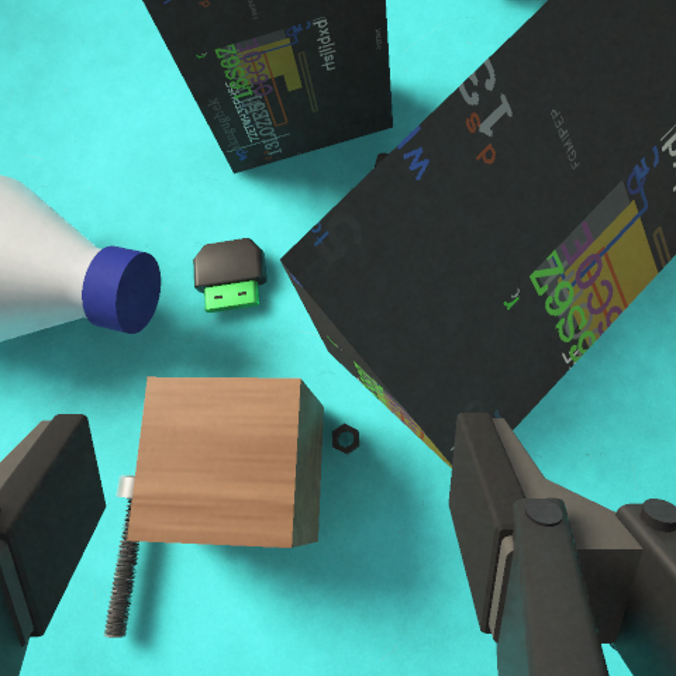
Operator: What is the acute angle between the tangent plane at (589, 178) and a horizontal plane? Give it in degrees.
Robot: 52
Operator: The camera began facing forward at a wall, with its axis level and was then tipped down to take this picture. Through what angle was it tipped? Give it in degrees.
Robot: 72
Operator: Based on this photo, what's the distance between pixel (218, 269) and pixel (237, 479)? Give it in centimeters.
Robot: 9.7
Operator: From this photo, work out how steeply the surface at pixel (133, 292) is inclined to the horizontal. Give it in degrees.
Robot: 90
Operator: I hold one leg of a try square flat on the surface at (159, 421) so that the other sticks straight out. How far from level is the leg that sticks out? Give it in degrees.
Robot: 90
